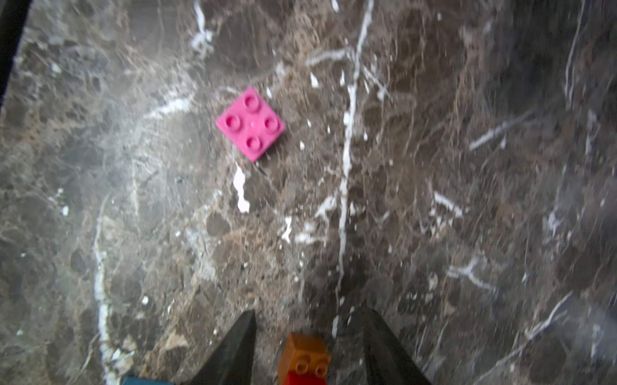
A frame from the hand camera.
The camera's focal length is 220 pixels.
### In image space from the wrist cam, does the gripper go up or down toward the glossy orange brick at pixel (305,353)?
down

### In image space from the wrist cam, does the gripper go up or down toward the studded pink brick at pixel (251,123)?
up

### Where is the studded pink brick at pixel (251,123) left-right relative to the gripper fingers, and how far? [inches] Count right as positive.
-1.4

### What's the depth to the studded pink brick at pixel (251,123)? [inches]
5.4

### Range to the glossy orange brick at pixel (305,353)? [inches]
6.4

